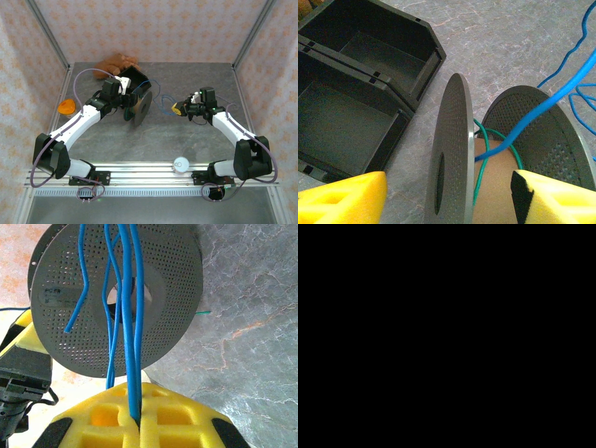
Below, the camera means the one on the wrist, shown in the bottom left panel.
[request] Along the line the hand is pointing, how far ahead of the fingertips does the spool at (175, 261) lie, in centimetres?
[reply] about 17.4cm
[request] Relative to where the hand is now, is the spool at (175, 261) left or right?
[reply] right
